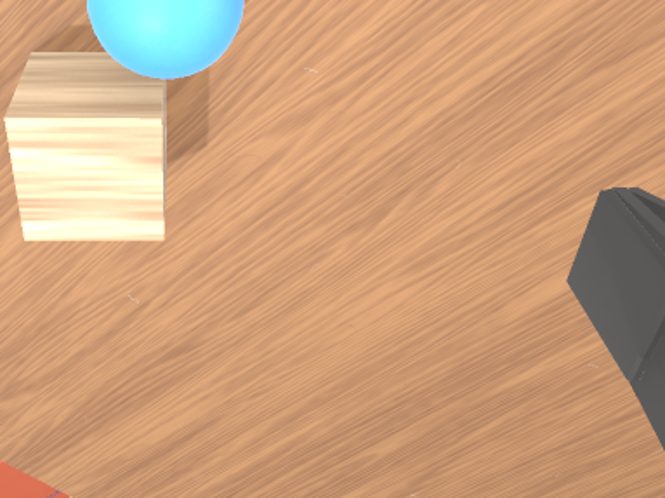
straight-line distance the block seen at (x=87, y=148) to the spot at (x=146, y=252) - 3.6 in
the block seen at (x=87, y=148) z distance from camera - 8.0 in
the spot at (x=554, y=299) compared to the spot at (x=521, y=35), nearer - The spot at (x=521, y=35)
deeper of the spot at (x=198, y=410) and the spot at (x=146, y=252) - The spot at (x=198, y=410)
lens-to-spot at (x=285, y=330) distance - 13.1 in
